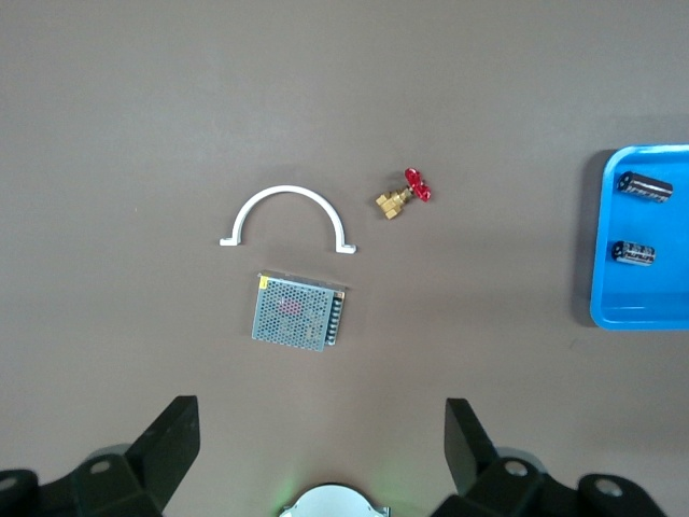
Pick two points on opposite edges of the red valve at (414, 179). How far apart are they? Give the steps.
Real size ≈ 5.2 cm
Opposite edges: (408, 168), (427, 200)
Size in the image = √((427 − 408)² + (200 − 168)²) = 37 px
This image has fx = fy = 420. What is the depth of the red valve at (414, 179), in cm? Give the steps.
Depth = focal length × real size / size in the image = 420 × 5.2 / 37 = 59.0 cm
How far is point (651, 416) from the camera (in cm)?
67.0
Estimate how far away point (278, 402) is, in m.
0.687
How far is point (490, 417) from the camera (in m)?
0.679
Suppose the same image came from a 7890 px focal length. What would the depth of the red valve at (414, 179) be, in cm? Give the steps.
Depth = focal length × real size / size in the image = 7890 × 5.2 / 37 = 1108.9 cm
